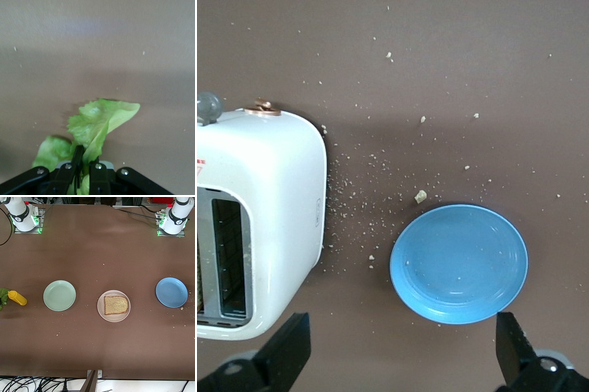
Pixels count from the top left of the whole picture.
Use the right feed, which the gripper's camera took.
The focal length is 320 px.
In the left-right direction, how far is the toaster @ (267, 204) from the fingers (millimeters)?
Answer:
130 mm left.
How far forward along the gripper's pointing direction does the toaster @ (267, 204) sit relative to the gripper's fingertips (millimeters)?
Answer:
123 mm.
